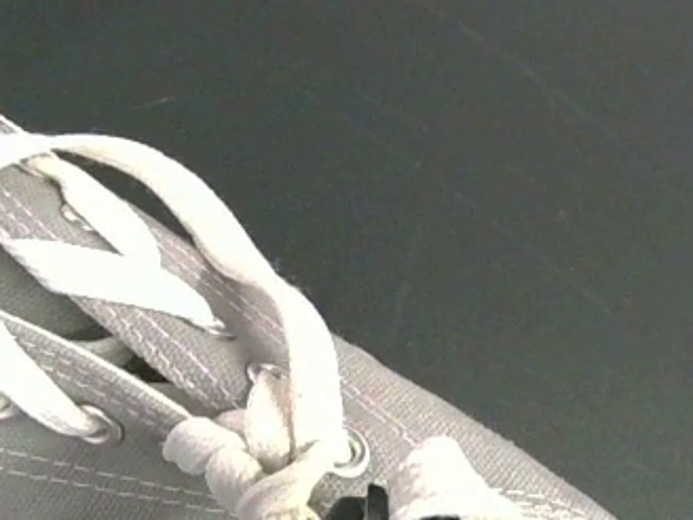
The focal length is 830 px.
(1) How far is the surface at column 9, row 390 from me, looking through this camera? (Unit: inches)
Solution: 5.3 in.
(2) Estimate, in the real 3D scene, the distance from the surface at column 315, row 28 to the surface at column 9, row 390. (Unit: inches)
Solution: 7.0 in.
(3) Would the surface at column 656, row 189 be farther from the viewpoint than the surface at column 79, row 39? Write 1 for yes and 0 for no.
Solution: 1
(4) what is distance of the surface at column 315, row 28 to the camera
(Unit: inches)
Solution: 10.9 in.
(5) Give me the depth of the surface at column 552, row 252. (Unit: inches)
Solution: 10.2 in.
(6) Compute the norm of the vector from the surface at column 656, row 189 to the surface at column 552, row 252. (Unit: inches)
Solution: 2.3 in.
